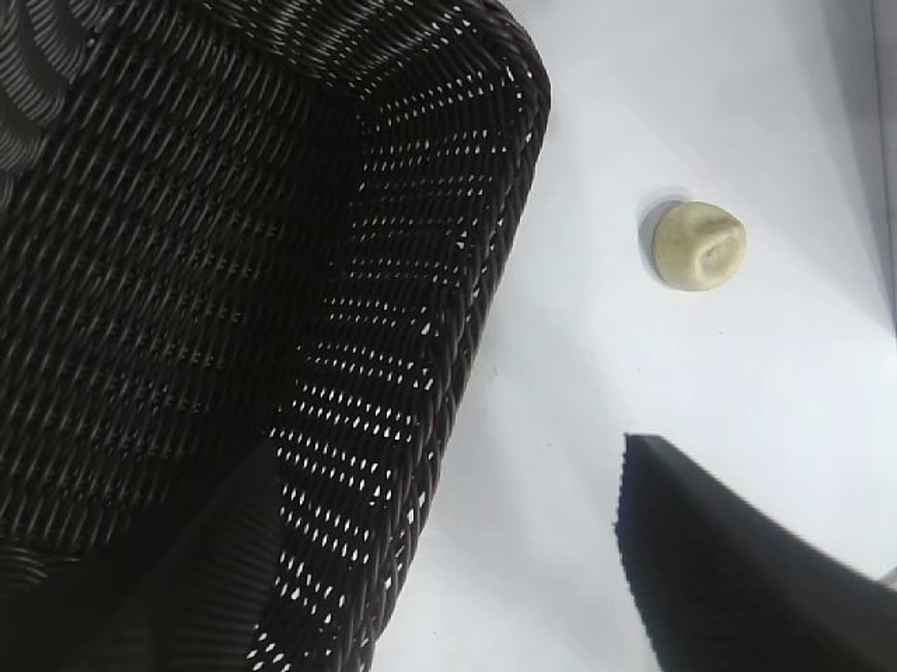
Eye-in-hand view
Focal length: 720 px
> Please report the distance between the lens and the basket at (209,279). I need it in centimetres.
30.5 centimetres
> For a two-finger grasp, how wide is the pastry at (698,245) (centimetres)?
5.4 centimetres
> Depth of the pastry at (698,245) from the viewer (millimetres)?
420 millimetres
